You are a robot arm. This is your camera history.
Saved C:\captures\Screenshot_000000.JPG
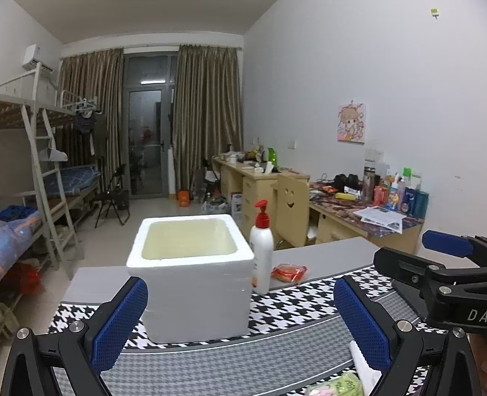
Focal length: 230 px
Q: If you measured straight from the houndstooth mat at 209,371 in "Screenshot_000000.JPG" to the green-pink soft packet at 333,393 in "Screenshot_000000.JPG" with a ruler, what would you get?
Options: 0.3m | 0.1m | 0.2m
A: 0.2m
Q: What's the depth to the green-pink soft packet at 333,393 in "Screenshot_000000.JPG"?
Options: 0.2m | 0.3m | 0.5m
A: 0.2m
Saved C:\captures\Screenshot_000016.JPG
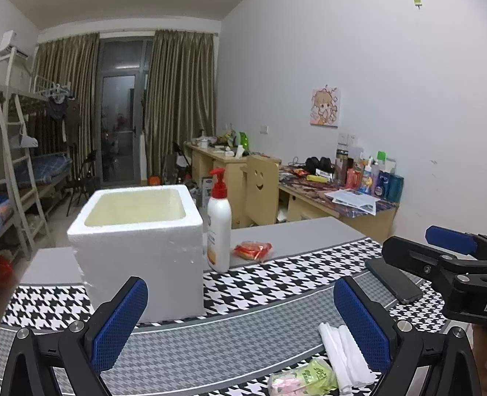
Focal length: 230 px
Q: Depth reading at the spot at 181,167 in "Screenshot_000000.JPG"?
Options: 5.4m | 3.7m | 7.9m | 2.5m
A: 3.7m
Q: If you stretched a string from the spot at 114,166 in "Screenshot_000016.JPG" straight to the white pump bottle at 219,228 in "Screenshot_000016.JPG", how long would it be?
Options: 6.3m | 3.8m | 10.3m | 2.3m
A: 3.8m
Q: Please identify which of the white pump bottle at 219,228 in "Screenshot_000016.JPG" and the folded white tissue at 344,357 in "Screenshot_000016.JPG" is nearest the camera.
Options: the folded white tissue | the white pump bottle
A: the folded white tissue
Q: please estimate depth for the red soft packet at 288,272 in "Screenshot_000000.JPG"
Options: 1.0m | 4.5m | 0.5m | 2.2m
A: 0.5m
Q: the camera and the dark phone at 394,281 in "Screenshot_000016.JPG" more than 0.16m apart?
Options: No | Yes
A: Yes
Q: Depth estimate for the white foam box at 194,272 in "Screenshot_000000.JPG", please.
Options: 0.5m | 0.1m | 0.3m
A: 0.3m
